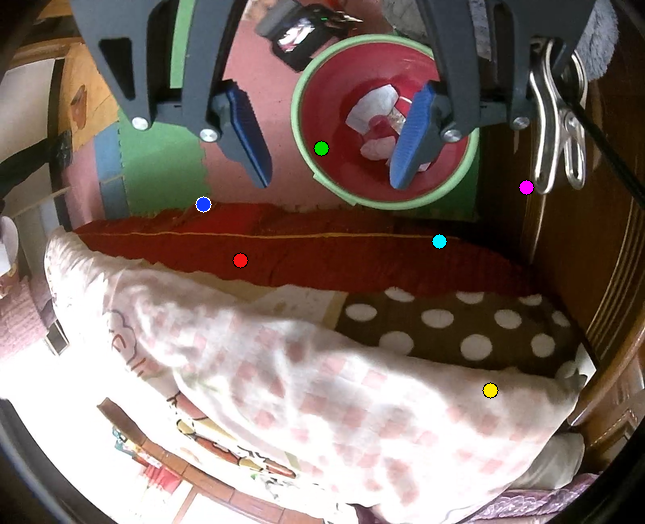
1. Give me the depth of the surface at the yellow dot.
14.1 centimetres
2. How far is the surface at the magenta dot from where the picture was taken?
26.8 centimetres
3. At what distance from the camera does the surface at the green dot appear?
37.1 centimetres
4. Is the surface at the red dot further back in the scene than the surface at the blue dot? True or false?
false
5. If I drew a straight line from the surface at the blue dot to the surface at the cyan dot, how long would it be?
65.7 centimetres
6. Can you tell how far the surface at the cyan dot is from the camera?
36.0 centimetres
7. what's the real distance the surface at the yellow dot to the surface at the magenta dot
28.3 centimetres
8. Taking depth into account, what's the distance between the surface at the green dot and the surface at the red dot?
22.4 centimetres
